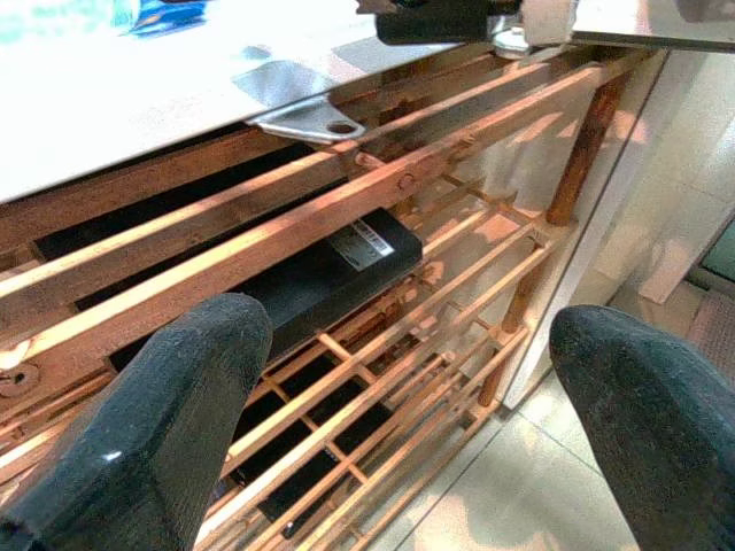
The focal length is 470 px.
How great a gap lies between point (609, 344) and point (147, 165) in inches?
6.48

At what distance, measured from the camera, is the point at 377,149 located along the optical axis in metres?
0.210

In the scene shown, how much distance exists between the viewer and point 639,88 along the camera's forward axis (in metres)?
0.424

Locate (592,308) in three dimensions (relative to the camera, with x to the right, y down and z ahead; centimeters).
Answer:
(4.4, 0.6, 9.2)

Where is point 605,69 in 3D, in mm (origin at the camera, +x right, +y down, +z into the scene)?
(153, -136, 300)

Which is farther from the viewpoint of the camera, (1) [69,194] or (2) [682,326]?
(2) [682,326]

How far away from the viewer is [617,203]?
52.3 centimetres

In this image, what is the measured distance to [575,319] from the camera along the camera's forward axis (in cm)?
9.2

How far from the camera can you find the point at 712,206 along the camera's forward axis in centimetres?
98.8

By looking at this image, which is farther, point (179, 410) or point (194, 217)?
point (194, 217)

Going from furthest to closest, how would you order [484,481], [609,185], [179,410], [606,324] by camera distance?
[484,481] > [609,185] > [606,324] > [179,410]

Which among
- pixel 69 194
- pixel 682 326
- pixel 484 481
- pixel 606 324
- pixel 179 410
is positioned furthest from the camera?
pixel 682 326

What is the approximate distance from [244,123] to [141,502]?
6.49 inches

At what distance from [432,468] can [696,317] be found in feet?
2.635

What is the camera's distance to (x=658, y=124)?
0.441 m

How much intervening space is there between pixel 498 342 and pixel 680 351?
629mm

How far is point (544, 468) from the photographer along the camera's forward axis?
0.844 metres

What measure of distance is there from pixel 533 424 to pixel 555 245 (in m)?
0.482

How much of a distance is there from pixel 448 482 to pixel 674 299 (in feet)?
2.599

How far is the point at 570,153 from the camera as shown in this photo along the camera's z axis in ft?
1.527

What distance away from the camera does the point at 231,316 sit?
85 mm

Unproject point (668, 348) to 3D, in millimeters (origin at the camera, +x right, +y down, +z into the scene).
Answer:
(45, 11, 70)
